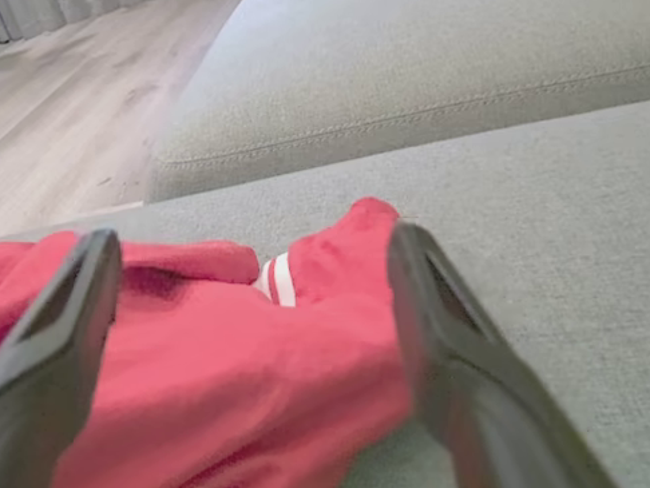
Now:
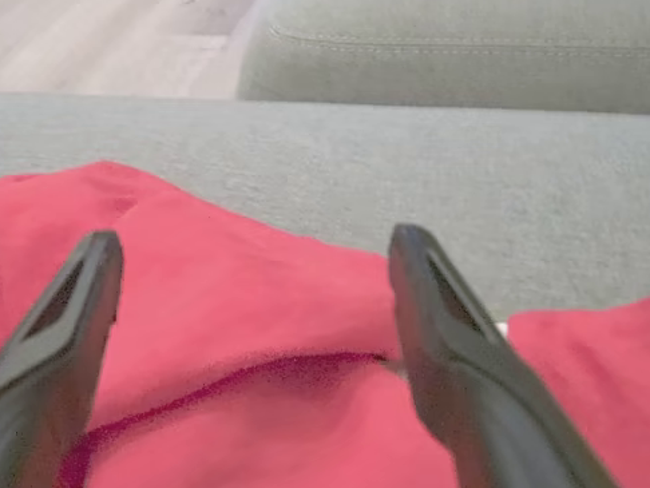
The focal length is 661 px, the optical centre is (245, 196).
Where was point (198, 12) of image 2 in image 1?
[115, 187]
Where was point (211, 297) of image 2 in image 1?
hidden
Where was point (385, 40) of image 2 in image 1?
[243, 148]
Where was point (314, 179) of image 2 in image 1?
[183, 227]
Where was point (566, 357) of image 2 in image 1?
[320, 253]
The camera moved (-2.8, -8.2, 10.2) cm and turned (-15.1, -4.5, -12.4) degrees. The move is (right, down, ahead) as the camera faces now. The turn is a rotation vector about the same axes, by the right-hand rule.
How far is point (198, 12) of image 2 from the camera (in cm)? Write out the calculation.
Same point in image 1: (115, 187)
Lens distortion: small
With the camera's turn undone = (115, 187) rotated by (15.1, 4.5, 12.4) degrees = (188, -13)
Parallax in y = -13 - 12 = -25 px
Pixels from centre = -13 - 196 = -209 px
Depth = (focal length * move down - pixels from centre * move ahead) / parallax = (661 * (-8.2) - (-209) * 10.2) / (-25) = (-5420.2 - (-2131.8)) / (-25) = -3288.4 / (-25) = 131.5 cm
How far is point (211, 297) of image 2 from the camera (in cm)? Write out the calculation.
Same point in image 1: hidden, so can't triangulate
Depth ~ 16.0 cm
